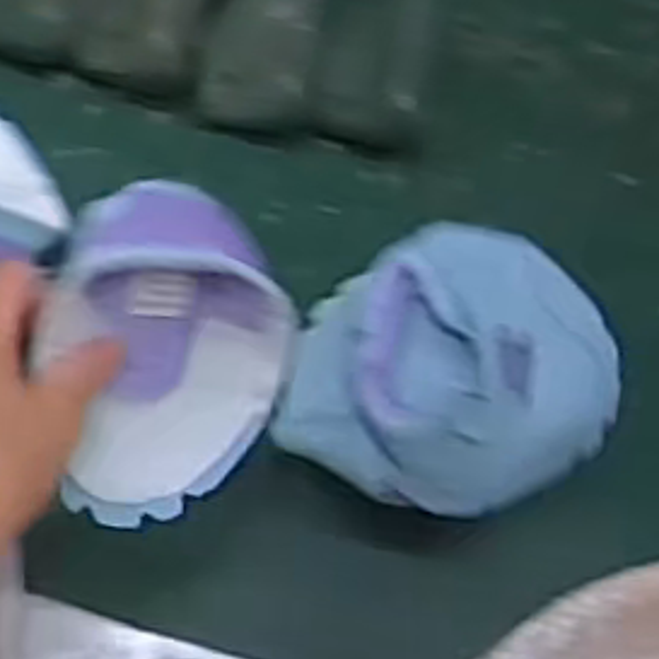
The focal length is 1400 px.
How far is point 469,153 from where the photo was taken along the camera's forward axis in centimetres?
82.7

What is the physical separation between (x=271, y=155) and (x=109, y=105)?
110 mm

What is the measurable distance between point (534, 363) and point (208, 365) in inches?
6.23

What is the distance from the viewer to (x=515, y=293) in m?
0.676

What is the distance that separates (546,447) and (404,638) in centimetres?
21.3

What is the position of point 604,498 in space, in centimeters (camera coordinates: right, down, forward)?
(14.2, 8.8, 75.0)

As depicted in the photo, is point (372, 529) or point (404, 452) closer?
point (404, 452)

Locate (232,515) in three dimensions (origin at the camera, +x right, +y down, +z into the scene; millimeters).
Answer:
(-64, 123, 922)

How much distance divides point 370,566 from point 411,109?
0.917ft

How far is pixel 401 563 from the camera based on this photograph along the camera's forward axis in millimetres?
850

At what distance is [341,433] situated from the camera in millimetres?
700

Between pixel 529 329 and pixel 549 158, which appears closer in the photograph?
pixel 529 329

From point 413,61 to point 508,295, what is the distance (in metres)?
0.196

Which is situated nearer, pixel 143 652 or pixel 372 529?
pixel 143 652

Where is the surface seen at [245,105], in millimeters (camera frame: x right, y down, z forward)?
(-49, -129, 807)

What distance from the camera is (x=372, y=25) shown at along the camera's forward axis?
838 millimetres

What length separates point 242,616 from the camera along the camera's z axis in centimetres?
91.7

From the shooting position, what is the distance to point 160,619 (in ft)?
3.114

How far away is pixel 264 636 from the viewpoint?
2.987 ft

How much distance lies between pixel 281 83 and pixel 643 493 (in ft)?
0.993

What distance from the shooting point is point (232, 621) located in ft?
3.025
